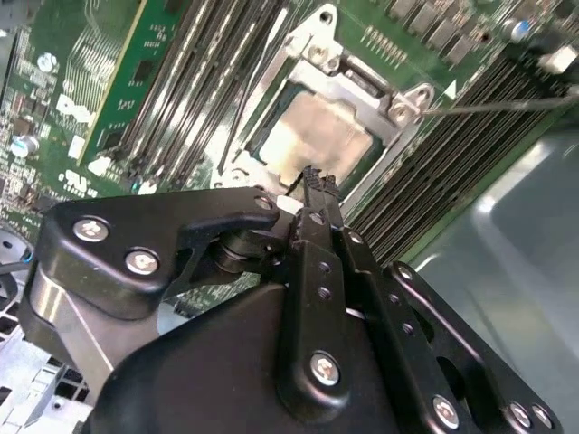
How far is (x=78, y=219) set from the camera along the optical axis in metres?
0.07

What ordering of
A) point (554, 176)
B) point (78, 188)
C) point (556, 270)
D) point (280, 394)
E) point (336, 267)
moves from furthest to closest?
point (78, 188) > point (554, 176) > point (556, 270) > point (336, 267) > point (280, 394)

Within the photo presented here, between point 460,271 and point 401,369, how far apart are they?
0.13 m

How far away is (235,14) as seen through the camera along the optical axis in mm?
147

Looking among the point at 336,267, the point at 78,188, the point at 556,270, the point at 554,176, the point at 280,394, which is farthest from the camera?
the point at 78,188

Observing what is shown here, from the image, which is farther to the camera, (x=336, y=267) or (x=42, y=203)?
(x=42, y=203)

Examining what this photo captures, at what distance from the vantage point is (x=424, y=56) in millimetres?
156

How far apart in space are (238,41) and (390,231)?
12.5cm

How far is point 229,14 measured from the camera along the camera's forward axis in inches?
5.79

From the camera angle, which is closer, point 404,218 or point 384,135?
point 384,135

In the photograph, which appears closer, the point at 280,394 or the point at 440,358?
the point at 280,394

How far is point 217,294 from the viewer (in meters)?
0.23

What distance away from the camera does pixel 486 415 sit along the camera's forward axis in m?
0.08

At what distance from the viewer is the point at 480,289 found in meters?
0.17

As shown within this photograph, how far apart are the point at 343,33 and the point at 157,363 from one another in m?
0.14

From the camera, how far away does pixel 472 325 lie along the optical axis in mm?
159

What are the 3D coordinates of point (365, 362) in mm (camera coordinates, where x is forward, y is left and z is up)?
(77, -17, -32)

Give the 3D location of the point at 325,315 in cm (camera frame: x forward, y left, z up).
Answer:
(7.6, -0.8, -2.1)

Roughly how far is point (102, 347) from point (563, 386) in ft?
0.46

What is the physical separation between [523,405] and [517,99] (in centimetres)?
13.6

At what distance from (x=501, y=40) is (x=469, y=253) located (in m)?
0.10

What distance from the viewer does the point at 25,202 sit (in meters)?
0.20

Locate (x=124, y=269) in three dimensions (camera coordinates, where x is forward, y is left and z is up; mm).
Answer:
(65, 30, -10)
